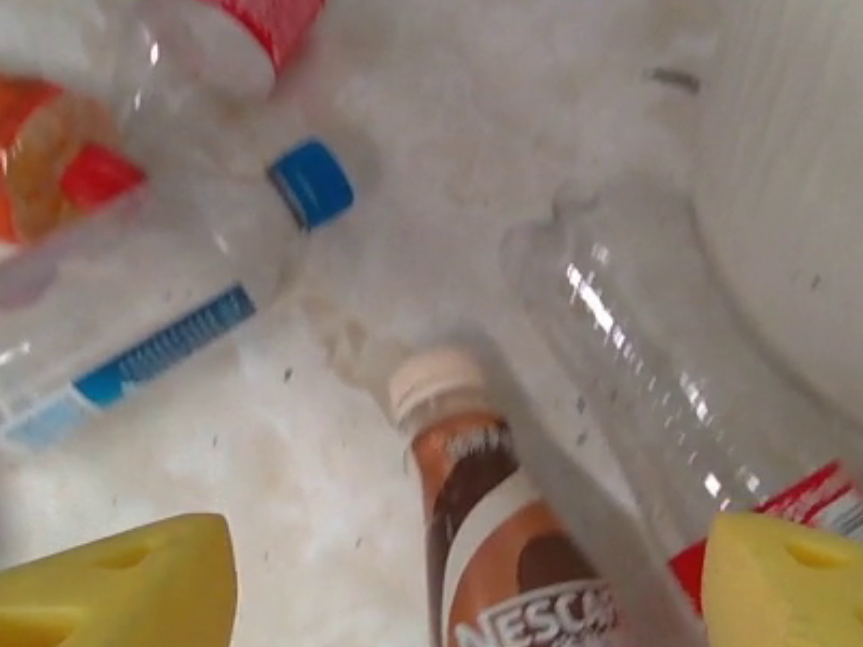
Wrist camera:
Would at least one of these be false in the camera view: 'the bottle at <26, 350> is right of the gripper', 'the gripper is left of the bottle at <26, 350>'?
yes
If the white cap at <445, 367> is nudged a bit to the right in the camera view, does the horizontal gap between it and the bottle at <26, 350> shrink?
no
